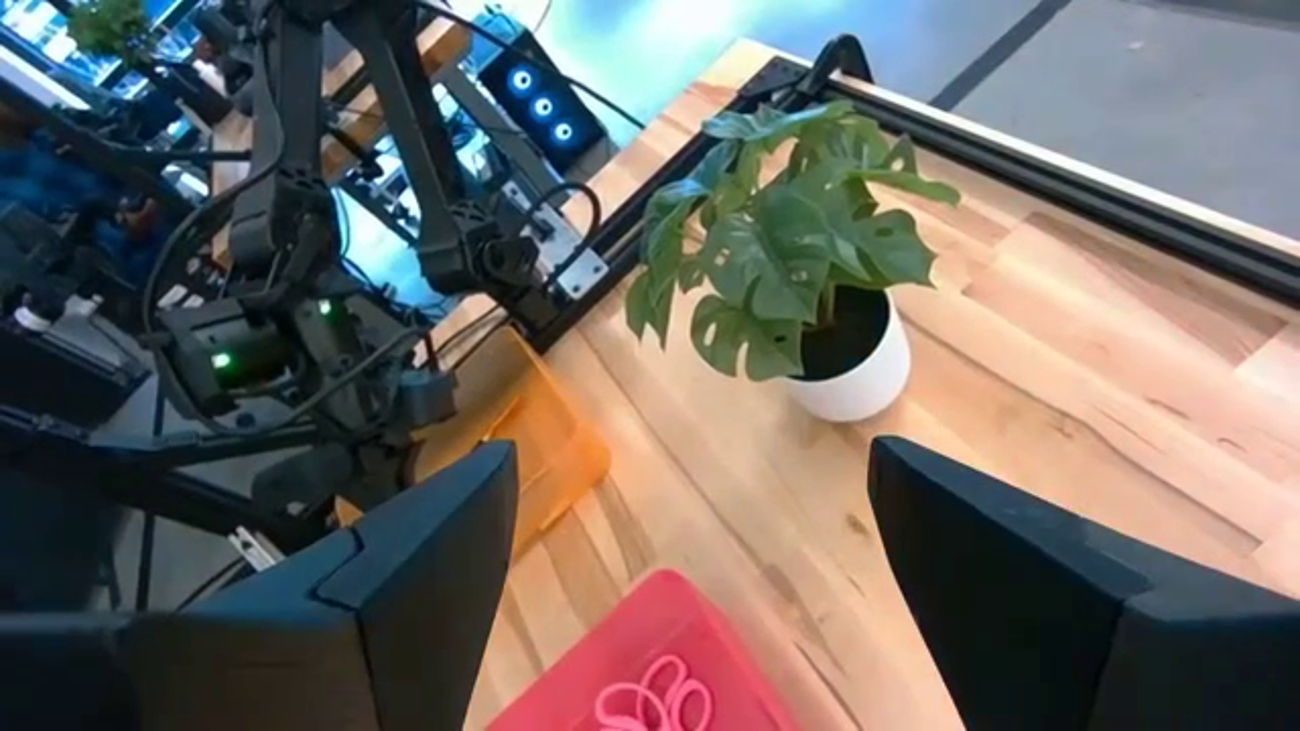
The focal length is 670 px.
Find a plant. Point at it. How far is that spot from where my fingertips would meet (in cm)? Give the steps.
Where the fingertips would meet: pixel (710, 473), depth ~ 10.9 cm
Plant: pixel (793, 224), depth ~ 33.7 cm
Ahead = object depth - fingertip depth = 33.7 - 10.9 = 22.8 cm
Right of the fingertips ~ 6.4 cm
Down from the fingertips ~ -8.8 cm
Total distance = sqrt(ahead**2 + right**2 + down**2) = sqrt(22.8**2 + 6.4**2 + (-8.8)**2) = 25.3 cm
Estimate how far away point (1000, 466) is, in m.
0.430
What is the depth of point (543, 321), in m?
0.698
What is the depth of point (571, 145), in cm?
231.2
